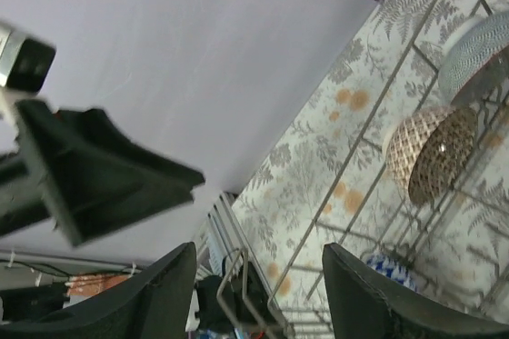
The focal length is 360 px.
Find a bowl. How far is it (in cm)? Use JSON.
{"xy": [428, 147], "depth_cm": 34.3}
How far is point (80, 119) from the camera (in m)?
0.299
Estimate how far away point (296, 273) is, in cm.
63.3
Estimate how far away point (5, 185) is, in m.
0.258
